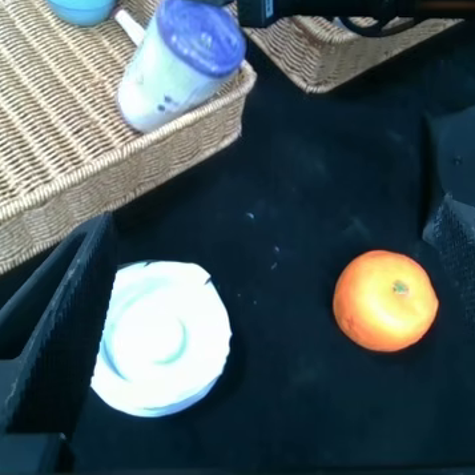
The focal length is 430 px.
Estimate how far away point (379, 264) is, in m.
0.317
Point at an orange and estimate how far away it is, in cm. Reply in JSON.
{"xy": [385, 300], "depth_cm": 30.3}
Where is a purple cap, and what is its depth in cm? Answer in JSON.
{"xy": [198, 28], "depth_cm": 29.2}
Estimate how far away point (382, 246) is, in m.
0.378
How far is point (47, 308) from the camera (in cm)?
8.7
